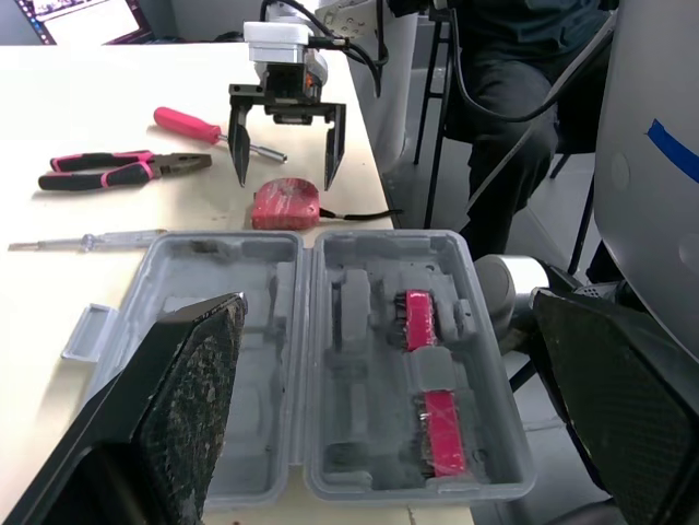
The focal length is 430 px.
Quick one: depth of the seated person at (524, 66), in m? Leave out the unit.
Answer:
0.994
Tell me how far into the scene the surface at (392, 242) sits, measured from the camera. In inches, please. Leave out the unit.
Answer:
13.3
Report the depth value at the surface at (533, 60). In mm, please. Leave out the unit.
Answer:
1021
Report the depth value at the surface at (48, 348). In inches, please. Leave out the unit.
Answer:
10.9
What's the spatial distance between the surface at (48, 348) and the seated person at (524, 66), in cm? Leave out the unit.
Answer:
106.9
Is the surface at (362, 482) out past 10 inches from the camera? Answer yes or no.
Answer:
no
